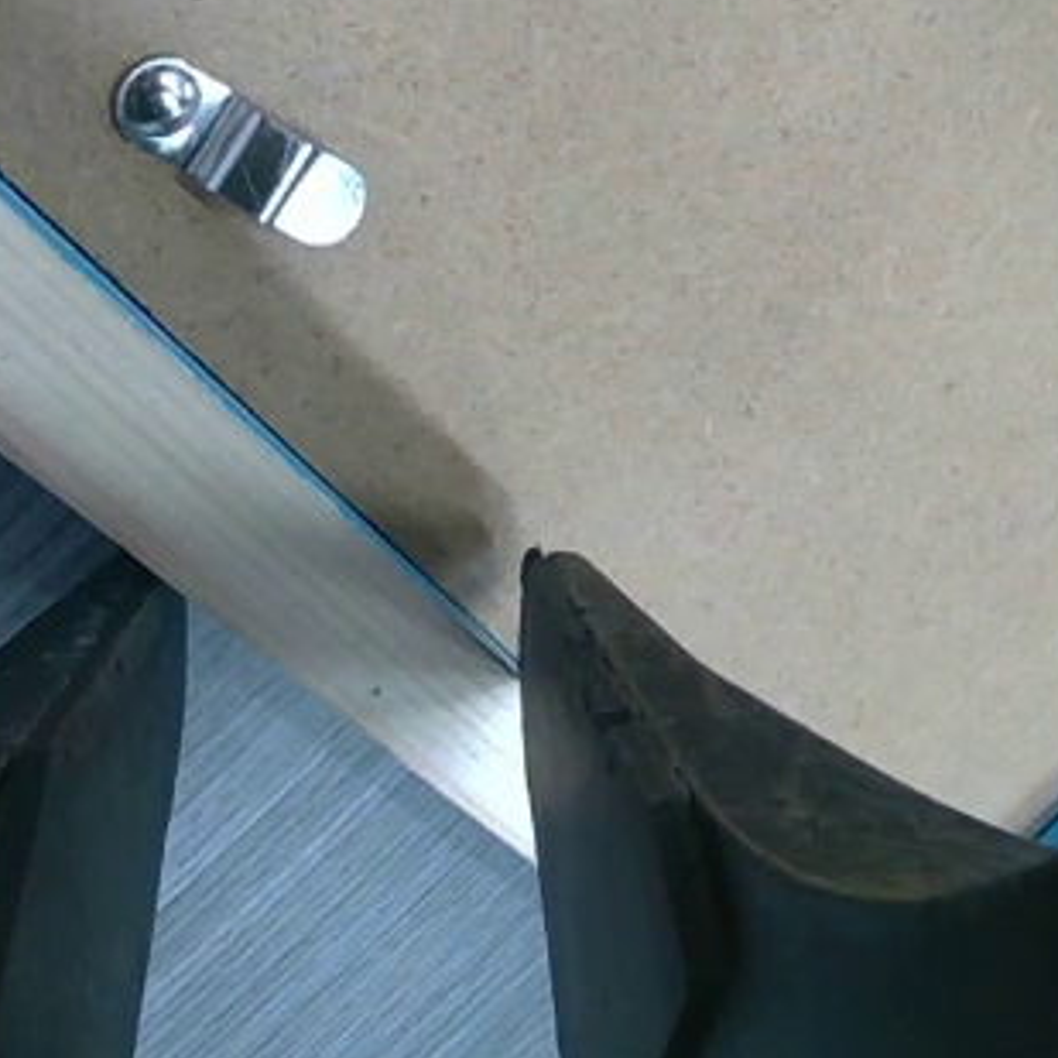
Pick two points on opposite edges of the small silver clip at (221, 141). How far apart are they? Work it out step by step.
Physical size ≈ 2.4 cm
Edges: (125, 80), (355, 228)
Apparent size = √((355 - 125)² + (228 - 80)²) = 274 px
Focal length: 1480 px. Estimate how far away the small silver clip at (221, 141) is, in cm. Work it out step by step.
Depth = focal length × physical size / apparent size = 1480 × 2.4 / 274 = 13.0 cm
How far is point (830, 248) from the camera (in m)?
0.16
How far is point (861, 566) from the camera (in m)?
0.19
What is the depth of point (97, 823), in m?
0.10
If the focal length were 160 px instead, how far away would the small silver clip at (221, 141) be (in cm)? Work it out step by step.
Depth = focal length × physical size / apparent size = 160 × 2.4 / 274 = 1.4 cm
